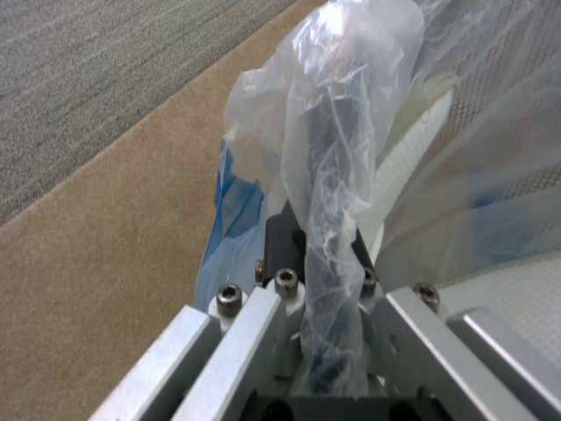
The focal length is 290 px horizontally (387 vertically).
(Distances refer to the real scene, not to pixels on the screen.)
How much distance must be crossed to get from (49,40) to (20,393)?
0.488 m

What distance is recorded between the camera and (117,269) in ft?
1.302

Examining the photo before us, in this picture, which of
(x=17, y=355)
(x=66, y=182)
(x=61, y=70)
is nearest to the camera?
(x=17, y=355)

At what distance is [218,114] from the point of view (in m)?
0.554

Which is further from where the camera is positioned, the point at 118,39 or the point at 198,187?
the point at 118,39

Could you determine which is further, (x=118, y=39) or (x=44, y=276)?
(x=118, y=39)

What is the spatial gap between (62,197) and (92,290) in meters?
0.127

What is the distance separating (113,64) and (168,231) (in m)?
0.313

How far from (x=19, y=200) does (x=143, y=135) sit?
0.620 feet

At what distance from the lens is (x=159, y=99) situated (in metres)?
0.546

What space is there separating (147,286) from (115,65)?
364mm

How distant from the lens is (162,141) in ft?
1.645

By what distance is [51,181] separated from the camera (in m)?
0.434

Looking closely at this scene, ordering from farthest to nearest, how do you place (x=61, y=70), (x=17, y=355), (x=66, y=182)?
(x=61, y=70), (x=66, y=182), (x=17, y=355)

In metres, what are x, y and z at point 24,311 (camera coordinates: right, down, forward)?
(-0.323, 0.094, 0.353)

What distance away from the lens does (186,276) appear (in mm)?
414

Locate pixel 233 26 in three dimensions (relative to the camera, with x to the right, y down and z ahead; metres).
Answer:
(-0.114, -0.338, 0.687)

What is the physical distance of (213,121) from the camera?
54.4 centimetres

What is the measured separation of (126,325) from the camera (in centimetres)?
37.1

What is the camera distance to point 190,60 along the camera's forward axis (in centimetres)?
60.6

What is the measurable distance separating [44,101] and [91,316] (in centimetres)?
32.2

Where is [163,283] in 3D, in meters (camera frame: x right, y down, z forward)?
(-0.166, 0.077, 0.403)
